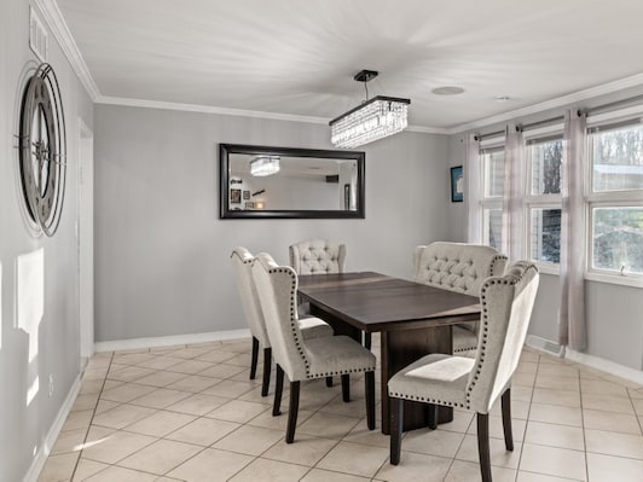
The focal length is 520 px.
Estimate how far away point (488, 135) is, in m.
5.695
